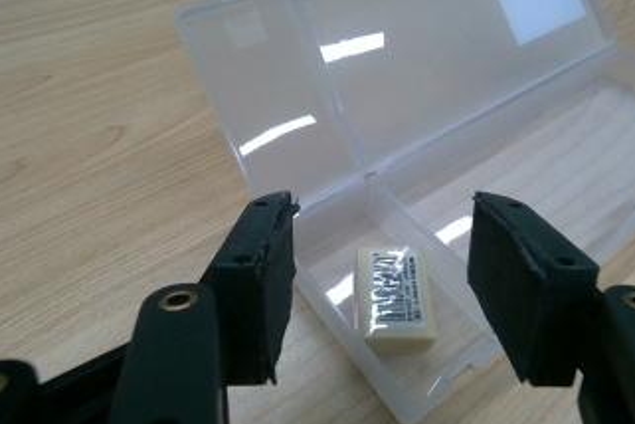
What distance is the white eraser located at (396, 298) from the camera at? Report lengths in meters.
0.135 m

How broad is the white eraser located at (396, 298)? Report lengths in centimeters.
2.3 cm

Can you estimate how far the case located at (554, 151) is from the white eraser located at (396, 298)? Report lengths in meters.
0.118 m

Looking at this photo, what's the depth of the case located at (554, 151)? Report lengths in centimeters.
20.0 cm

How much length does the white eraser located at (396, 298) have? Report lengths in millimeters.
33 mm

